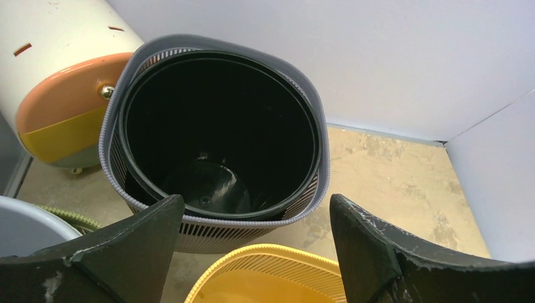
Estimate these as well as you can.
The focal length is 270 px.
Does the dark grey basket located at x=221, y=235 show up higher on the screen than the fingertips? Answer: no
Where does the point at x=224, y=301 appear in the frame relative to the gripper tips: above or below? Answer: below
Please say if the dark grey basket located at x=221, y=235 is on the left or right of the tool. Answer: left
